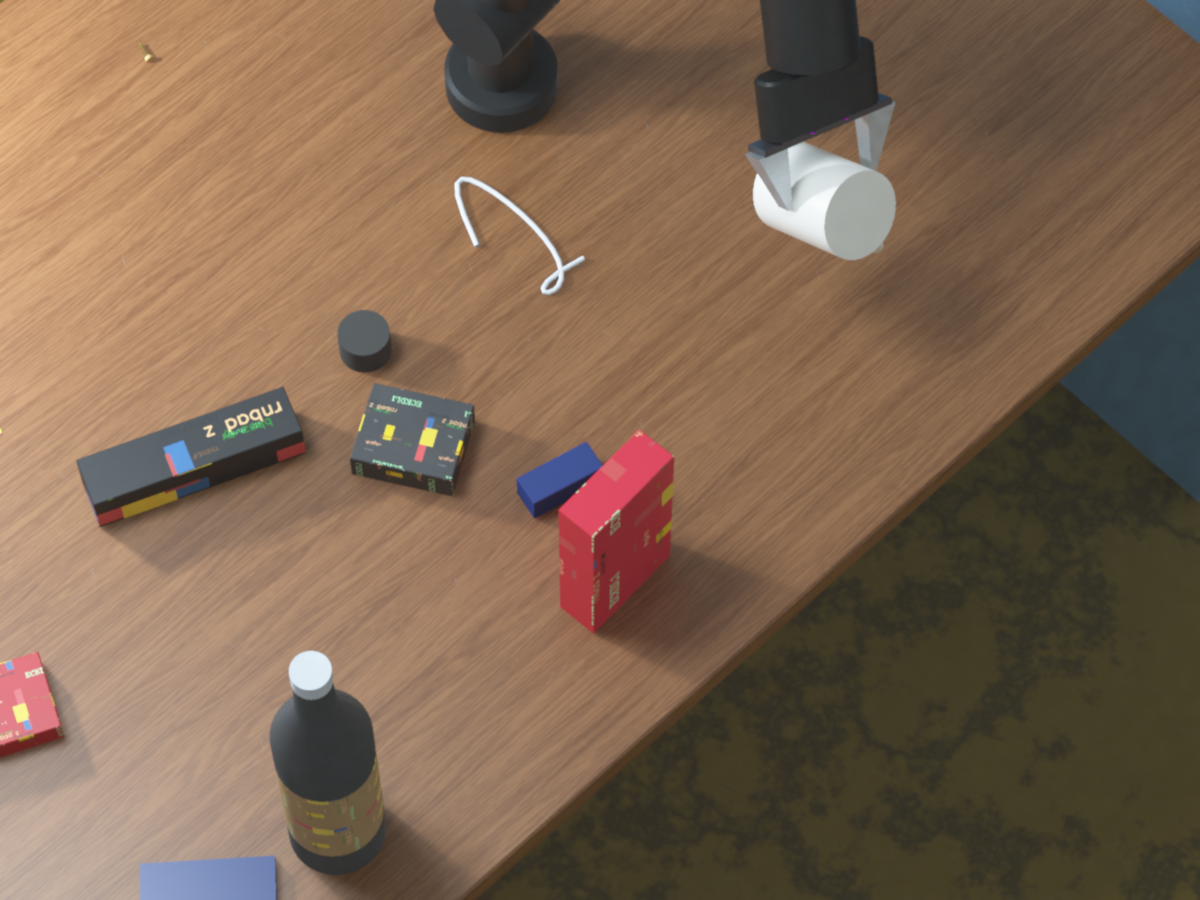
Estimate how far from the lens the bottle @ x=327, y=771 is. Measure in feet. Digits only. 8.3
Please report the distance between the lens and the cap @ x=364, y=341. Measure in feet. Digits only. 9.5
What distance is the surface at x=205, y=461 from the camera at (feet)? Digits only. 9.3
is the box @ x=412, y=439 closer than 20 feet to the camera Yes.
